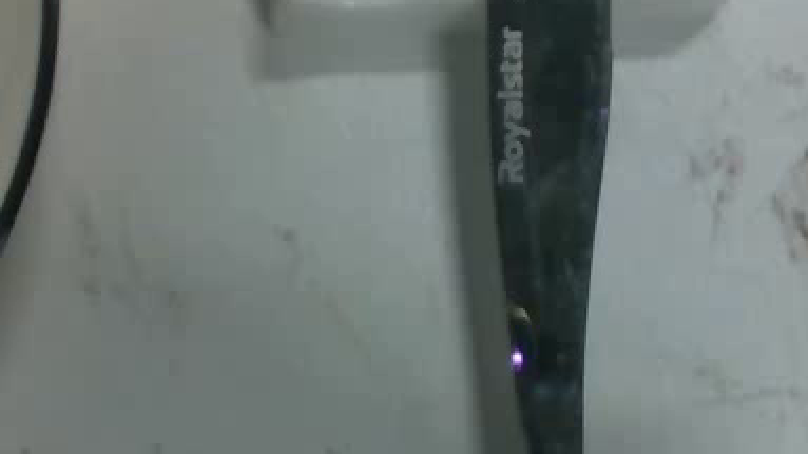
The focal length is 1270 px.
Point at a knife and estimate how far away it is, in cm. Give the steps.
Position in the image: (547, 277)
Edge pixels: (494, 192), (599, 188)
Size in pixels = sqrt((599 - 494)^2 + (192 - 188)^2) = 105 px
Real size: about 1.6 cm
Depth = focal length * real size / size in pixels = 1270 * 1.6 / 105 = 19.4 cm
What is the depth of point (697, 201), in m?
0.21
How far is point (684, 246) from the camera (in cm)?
20.9
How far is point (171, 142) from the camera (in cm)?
20.6
